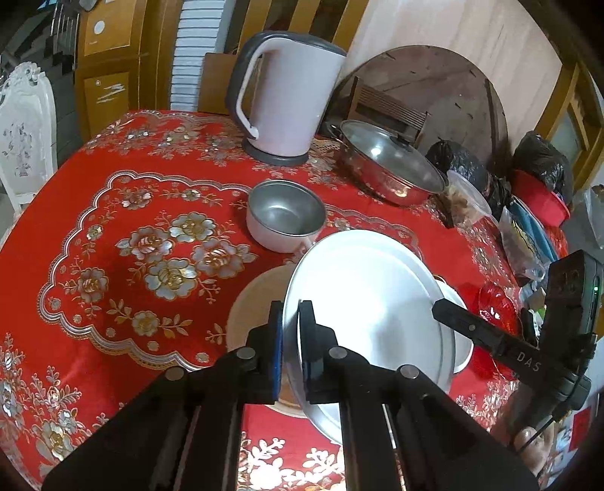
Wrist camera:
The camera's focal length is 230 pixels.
Can you tell me which is farther away, the spot at x=279, y=361 or the spot at x=419, y=311?
Answer:
the spot at x=419, y=311
Can you tell me which is farther away, the spot at x=152, y=140 or the spot at x=231, y=103?
Answer:
the spot at x=152, y=140
Can you tell me which is farther away, the spot at x=410, y=192 or the spot at x=295, y=244?
Answer:
the spot at x=410, y=192
Where along the depth axis is the spot at x=194, y=128, counting from the camera, in cm? Say it as you would aloud.
Answer:
forty-four centimetres
